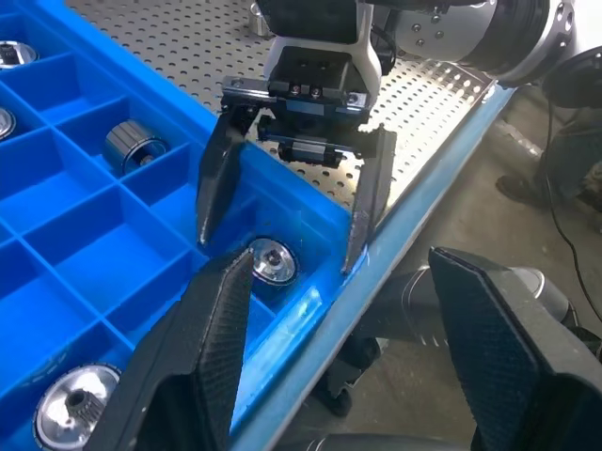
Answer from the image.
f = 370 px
i need the depth for the roller at [267, 261]
(in m)
=> 0.210
i need the depth for the surface at [394, 406]
(in m)
=> 0.927
i need the depth for the surface at [33, 96]
(in m)
=> 0.240
i need the depth for the surface at [384, 59]
(in m)
=> 0.207
i need the depth for the surface at [394, 305]
(in m)
=> 0.478
i need the depth for the surface at [58, 265]
(in m)
=> 0.195
Quick one: the surface at [283, 271] or the surface at [435, 90], which is farther out from the camera?
=> surface at [435, 90]
how far apart the surface at [58, 265] and the roller at [267, 261]
(in m)
=> 0.112
